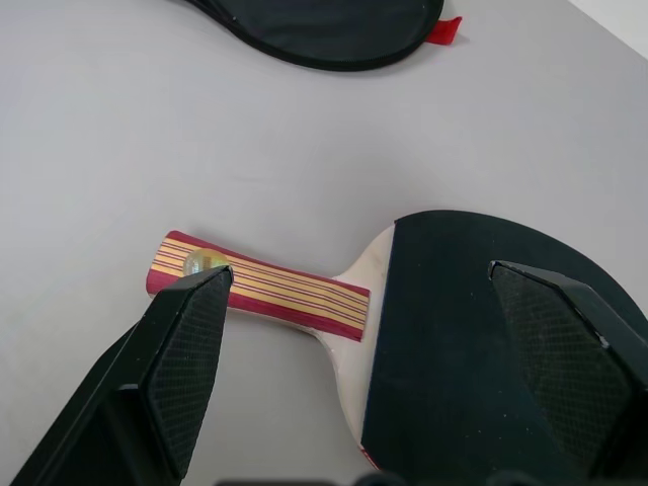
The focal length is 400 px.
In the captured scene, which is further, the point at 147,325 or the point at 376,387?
the point at 376,387

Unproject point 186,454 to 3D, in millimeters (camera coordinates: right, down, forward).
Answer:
(-25, 39, 73)

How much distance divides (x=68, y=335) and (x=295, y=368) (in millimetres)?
98

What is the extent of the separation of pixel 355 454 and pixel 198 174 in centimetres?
15.8

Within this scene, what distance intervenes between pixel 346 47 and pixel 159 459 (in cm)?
27.5

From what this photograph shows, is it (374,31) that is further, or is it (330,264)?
(374,31)

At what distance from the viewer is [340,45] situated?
276 mm

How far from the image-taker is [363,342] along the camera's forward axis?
16.6 centimetres

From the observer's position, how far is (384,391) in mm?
158

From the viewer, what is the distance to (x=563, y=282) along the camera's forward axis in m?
0.079

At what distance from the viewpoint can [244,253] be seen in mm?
197

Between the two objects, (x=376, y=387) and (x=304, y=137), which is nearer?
(x=376, y=387)

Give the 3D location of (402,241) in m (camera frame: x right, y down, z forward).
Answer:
(0.039, -0.001, 0.189)

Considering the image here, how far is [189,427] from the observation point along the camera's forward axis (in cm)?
7.4

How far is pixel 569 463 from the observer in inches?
2.76

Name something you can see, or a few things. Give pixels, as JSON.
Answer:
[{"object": "paddle", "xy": [476, 305]}]

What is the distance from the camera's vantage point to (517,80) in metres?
0.302

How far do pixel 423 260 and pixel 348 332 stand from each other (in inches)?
2.04
